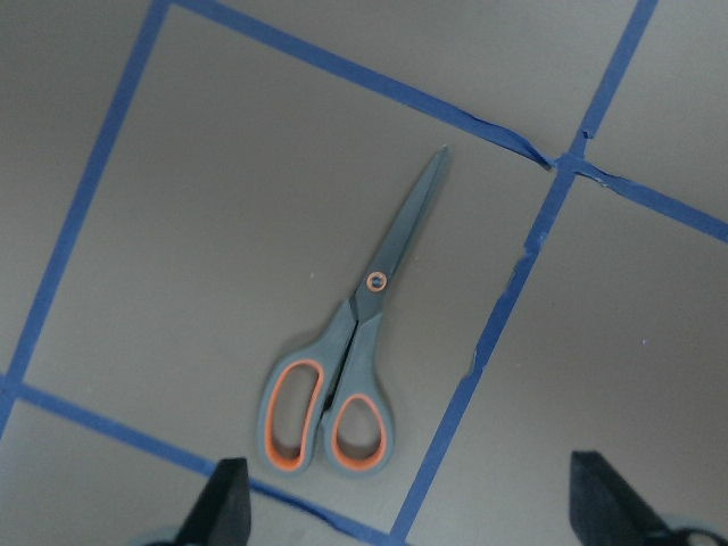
jaw tips to the scissors at (339,357) forward along the tool axis - 0.13m
the scissors at (339,357) lateral side vs the fingertips - left
the handle at (357,383) left/right from fingers - left 0.02m
